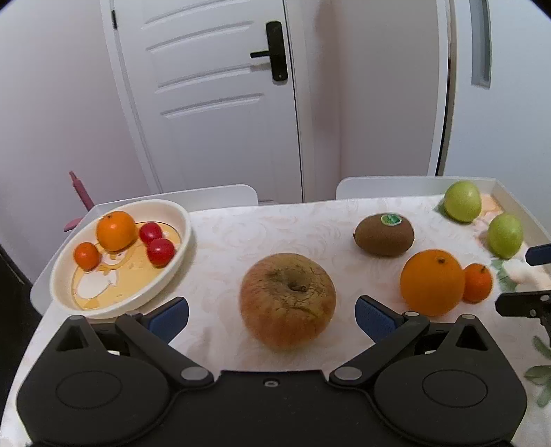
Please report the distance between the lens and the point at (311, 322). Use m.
The depth is 0.157 m.

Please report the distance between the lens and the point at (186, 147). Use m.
The depth is 1.183 m.

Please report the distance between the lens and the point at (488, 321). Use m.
The depth is 0.170 m.

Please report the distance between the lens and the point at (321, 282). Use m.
The depth is 0.173 m.

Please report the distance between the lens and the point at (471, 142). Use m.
The depth is 0.341 m.

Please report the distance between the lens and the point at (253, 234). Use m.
The depth is 0.307 m.

